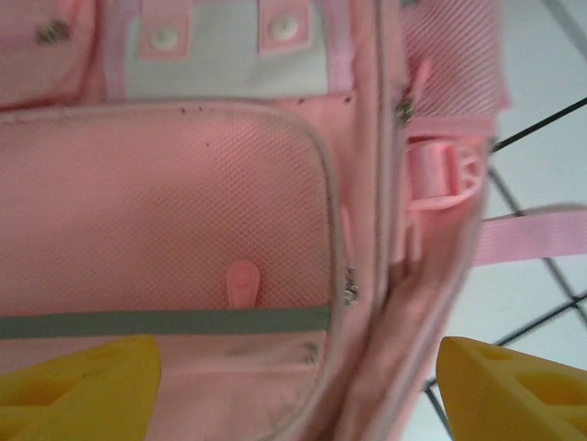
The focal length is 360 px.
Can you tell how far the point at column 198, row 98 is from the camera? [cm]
~16.8 centimeters.

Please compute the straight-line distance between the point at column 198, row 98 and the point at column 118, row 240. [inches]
~2.9 inches.

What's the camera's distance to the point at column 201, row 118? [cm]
~16.0 centimeters.

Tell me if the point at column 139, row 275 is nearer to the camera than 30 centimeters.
Yes.

